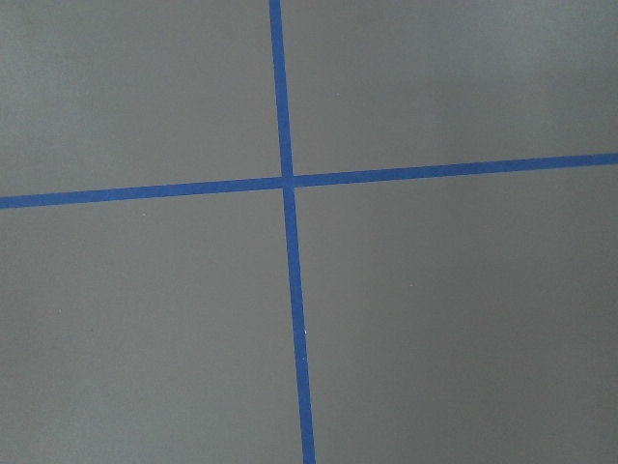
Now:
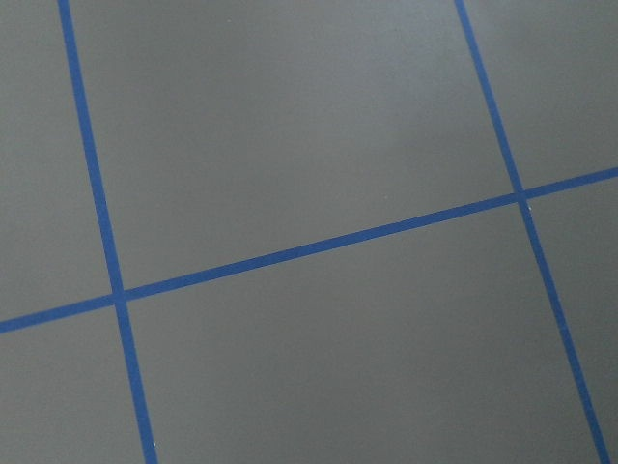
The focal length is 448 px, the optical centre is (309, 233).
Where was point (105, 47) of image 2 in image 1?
out of view
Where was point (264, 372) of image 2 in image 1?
[419, 284]
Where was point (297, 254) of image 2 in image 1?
[474, 170]
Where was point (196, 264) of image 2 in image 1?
[368, 162]
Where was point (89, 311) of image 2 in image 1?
[257, 190]
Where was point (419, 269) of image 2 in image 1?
[601, 209]
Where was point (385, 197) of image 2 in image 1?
[579, 126]
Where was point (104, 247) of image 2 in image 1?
[281, 129]
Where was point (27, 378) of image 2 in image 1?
[191, 243]
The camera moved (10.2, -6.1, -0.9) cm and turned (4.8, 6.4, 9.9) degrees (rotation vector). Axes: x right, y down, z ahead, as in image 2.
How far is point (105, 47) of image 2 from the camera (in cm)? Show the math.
Match in image 1: out of view, so can't triangulate
Depth ≈ 42.6 cm
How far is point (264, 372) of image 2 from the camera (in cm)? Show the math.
Match in image 1: (419, 284)
Lens distortion: small
Corrected for the turn = (419, 284) rotated by (-4.8, -6.4, -9.9) degrees = (378, 305)
Shift in x = 378 - 264 = 114 px
Pixels from centre = 378 - 309 = 69 px
Depth = (focal length × move right - pixels from centre × move ahead) / shift = (448 × 10.2 - 69 × (-0.9)) / 114 = (4569.6 - (-62.1)) / 114 = 4631.7 / 114 = 40.6 cm
